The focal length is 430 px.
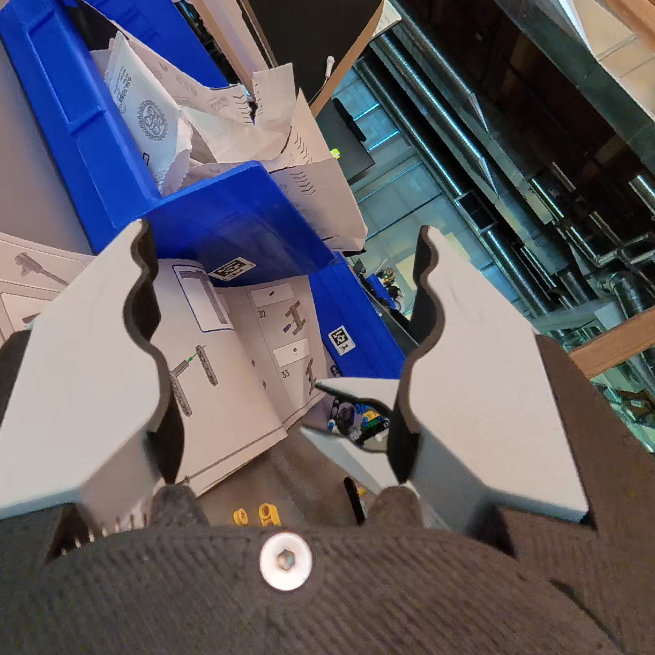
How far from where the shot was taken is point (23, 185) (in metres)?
0.192

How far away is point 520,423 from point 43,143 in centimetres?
27.4

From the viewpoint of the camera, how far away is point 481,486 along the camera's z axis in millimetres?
68

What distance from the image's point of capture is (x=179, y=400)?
0.219 meters

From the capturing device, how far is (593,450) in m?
0.074

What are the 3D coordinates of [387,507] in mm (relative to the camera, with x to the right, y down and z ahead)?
(8, 24, 65)

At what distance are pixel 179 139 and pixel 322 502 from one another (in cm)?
27.8

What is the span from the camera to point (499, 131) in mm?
4802

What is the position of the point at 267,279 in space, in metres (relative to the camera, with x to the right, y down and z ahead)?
(-0.061, -0.050, 0.420)

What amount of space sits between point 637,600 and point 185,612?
52 millimetres

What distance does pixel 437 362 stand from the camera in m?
0.085

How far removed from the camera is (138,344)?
0.274ft

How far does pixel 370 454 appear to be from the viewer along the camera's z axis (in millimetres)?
262

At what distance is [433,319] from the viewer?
10.1 cm

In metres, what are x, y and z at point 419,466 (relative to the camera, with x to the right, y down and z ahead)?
(0.015, 0.022, 0.078)
